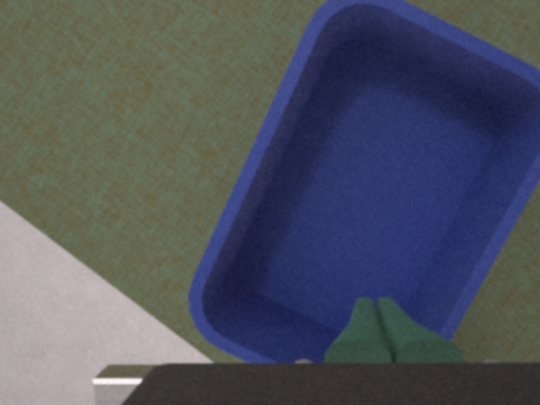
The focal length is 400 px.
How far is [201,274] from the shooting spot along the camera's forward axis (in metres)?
0.21

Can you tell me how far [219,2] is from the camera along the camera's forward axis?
25.0 cm

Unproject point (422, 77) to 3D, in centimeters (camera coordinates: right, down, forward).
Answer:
(9.4, -7.7, 23.1)

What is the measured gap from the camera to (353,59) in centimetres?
23.7

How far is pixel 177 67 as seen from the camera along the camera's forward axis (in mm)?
261

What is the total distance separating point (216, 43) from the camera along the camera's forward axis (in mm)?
254

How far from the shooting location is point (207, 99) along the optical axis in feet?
0.86

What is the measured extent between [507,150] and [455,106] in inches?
1.71

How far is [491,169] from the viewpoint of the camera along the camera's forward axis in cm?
21.3

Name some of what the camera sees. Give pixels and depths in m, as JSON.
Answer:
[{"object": "bin", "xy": [374, 180], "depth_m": 0.246}]

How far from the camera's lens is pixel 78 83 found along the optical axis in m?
0.28

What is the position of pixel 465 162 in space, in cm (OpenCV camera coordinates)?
(12.3, -2.5, 23.3)

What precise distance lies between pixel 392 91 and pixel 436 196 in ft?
0.23

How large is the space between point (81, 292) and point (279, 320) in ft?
3.56
